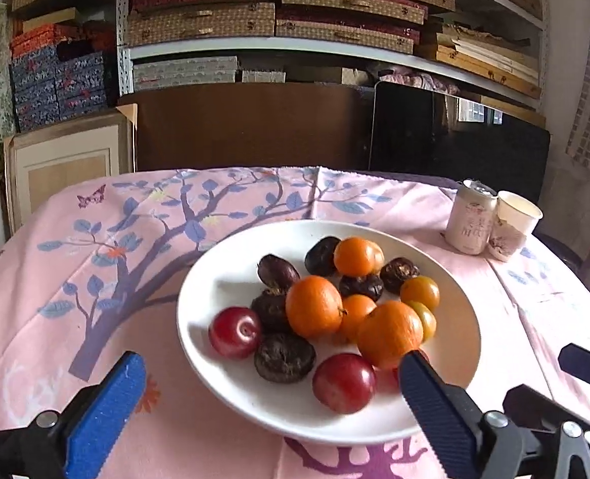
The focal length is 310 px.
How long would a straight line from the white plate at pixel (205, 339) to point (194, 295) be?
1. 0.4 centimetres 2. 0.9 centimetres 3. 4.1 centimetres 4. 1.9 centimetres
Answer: 3.
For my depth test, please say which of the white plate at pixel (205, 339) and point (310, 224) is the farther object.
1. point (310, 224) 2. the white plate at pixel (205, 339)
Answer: 1.
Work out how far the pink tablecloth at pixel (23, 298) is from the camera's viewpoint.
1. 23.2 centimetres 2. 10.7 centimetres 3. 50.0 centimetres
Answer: 1.
